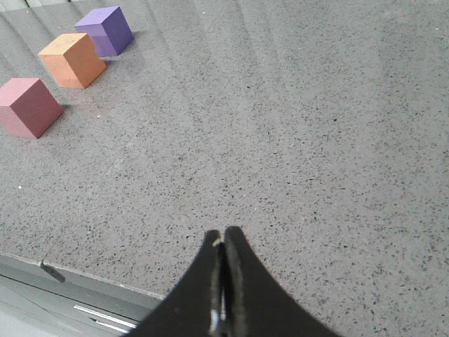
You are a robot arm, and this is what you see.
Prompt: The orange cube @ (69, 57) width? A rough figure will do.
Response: Best guess: 8 centimeters.

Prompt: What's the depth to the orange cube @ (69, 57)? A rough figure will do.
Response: Estimated at 52 centimeters.

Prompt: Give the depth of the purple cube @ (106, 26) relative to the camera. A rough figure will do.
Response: It's 57 centimeters away.

